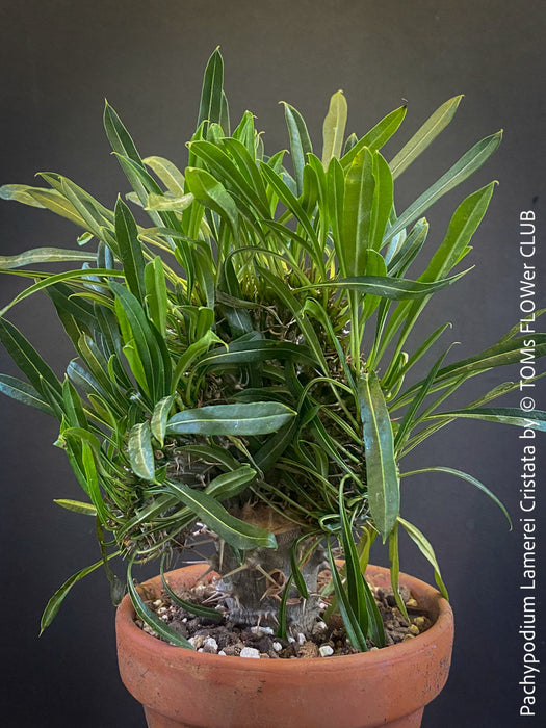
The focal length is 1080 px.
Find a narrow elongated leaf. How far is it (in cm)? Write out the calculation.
Location: (387, 285)
Edges: (295, 289), (464, 275)
Size in pixels = √((464 − 295)² + (289 − 275)²) = 170 px
Physical size ≈ 8.4 cm
Distance = focal length × physical size ÷ size in pixels = 1080 × 8.4 ÷ 170 = 53.4 cm
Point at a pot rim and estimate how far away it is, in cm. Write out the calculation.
Location: (293, 664)
Edges: (119, 632), (452, 629)
Size in pixels = √((452 − 119)² + (632 − 629)²) = 333 px
Physical size ≈ 17.4 cm
Distance = focal length × physical size ÷ size in pixels = 1080 × 17.4 ÷ 333 = 56.4 cm
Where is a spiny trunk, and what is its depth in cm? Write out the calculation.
Location: (269, 579)
Edges: (244, 514), (295, 631)
Size in pixels = √((295 − 244)² + (631 − 514)²) = 128 px
Physical size ≈ 7.5 cm
Distance = focal length × physical size ÷ size in pixels = 1080 × 7.5 ÷ 128 = 63.3 cm
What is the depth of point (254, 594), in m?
0.63
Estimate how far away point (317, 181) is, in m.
0.55
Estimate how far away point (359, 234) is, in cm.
54.8
